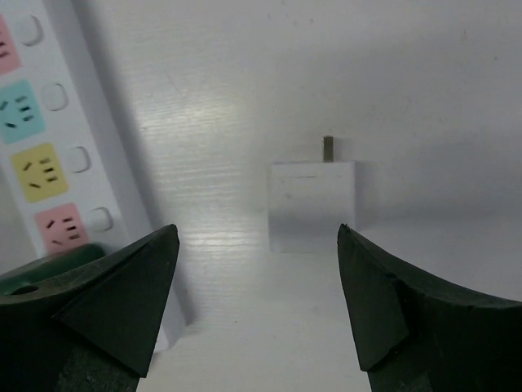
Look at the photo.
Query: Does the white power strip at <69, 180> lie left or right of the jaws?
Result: left
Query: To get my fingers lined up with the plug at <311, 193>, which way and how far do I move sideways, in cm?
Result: right 3.1 centimetres
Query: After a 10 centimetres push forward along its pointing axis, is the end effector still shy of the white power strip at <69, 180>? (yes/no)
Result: no
